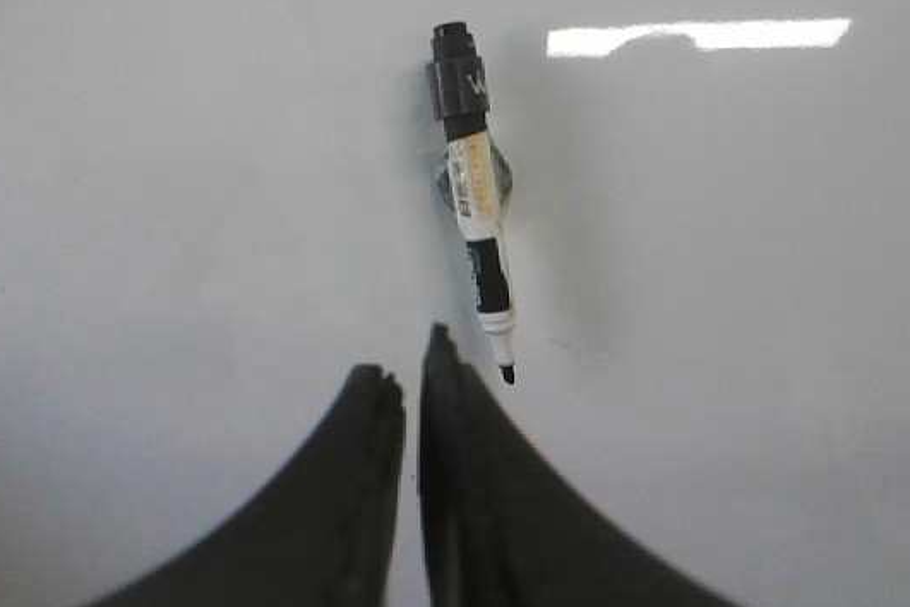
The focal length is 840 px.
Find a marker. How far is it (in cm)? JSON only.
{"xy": [456, 71], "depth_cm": 31.0}
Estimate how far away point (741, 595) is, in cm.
35.6
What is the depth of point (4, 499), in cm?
37.6
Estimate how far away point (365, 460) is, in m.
0.089
